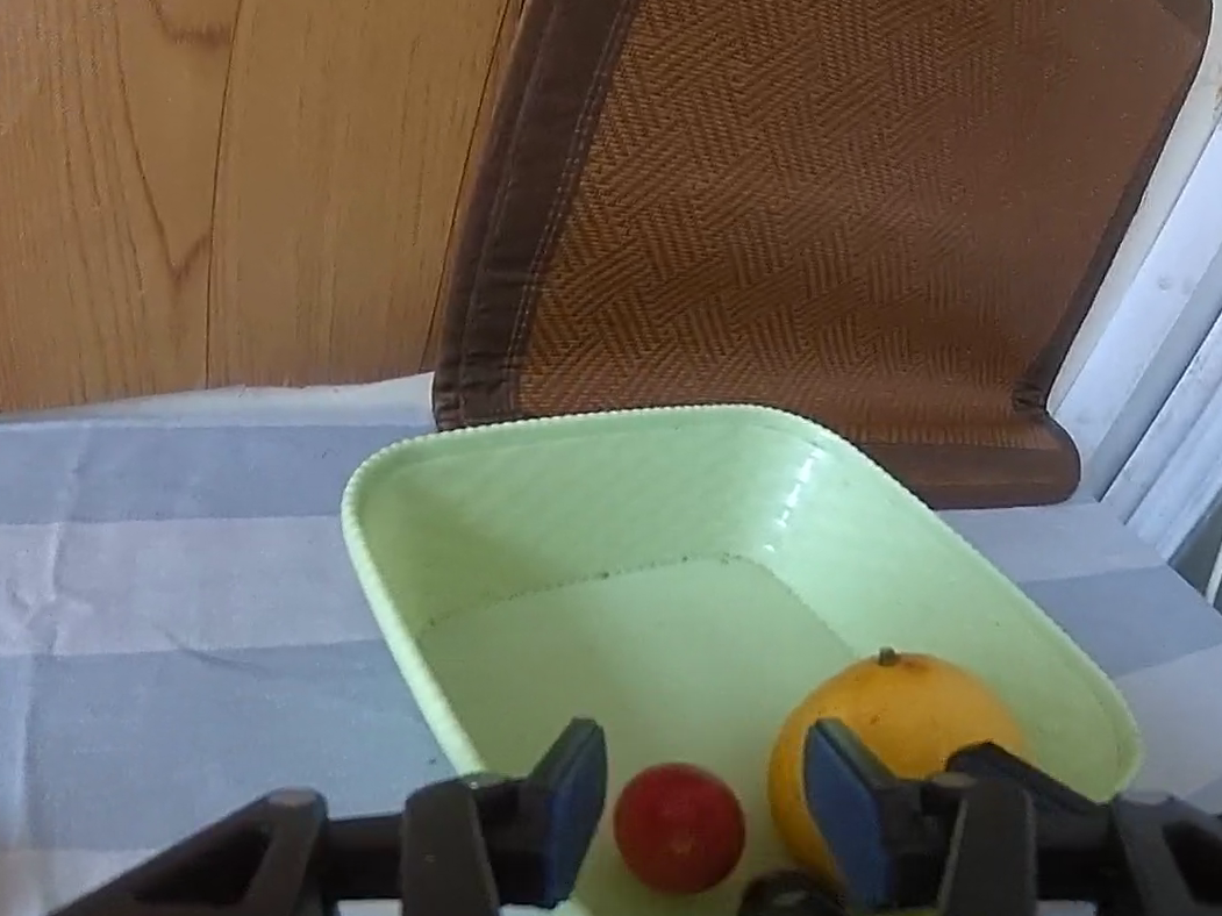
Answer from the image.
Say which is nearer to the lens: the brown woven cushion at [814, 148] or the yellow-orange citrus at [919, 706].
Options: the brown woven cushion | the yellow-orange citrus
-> the yellow-orange citrus
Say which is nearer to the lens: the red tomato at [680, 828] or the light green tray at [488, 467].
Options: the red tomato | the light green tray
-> the red tomato
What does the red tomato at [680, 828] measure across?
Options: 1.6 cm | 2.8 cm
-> 2.8 cm
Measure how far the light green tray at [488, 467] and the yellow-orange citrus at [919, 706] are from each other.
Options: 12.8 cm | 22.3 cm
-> 12.8 cm
